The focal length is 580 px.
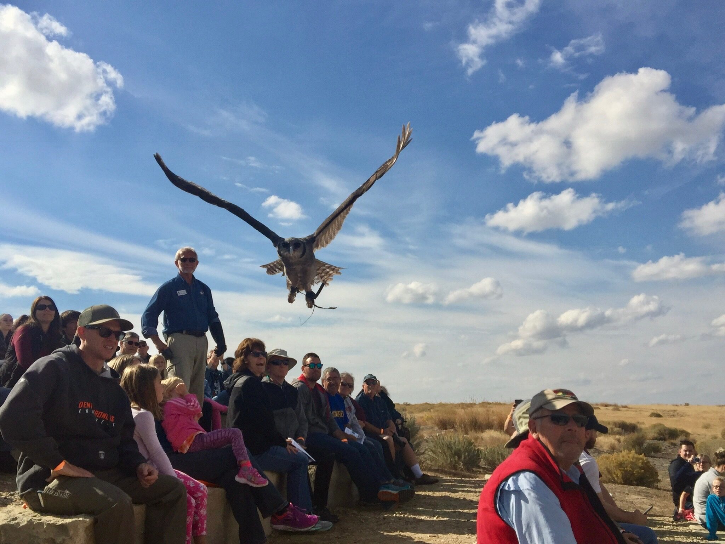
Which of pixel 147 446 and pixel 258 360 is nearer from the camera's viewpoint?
pixel 147 446

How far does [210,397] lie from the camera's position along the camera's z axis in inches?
309

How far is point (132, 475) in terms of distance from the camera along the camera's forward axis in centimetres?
369

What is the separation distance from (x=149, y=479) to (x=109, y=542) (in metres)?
0.43

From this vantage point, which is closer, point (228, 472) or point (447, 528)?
point (228, 472)

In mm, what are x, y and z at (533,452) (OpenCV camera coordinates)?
(688, 723, 2334)

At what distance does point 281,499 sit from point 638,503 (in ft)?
25.2

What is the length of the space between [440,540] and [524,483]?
3994 mm

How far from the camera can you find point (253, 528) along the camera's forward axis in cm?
460

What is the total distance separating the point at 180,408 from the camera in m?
4.77

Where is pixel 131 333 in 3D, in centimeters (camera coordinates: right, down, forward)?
(-262, 69, 659)

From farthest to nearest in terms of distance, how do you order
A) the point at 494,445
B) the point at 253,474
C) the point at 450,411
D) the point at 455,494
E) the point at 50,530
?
the point at 450,411 > the point at 494,445 > the point at 455,494 > the point at 253,474 > the point at 50,530

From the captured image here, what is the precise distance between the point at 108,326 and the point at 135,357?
1123mm

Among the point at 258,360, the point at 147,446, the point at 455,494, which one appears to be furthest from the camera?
the point at 455,494

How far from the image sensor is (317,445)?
6.58 metres

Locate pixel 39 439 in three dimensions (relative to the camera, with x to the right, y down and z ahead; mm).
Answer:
(-1748, 907, 3145)

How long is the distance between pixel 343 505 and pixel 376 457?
0.82 metres

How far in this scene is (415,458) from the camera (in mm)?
9195

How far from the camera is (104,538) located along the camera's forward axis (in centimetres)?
329

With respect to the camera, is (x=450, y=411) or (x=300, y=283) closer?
(x=300, y=283)

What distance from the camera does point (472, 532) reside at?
6.24 meters

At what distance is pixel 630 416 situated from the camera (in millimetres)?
37125

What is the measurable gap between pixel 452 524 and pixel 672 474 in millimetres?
4398
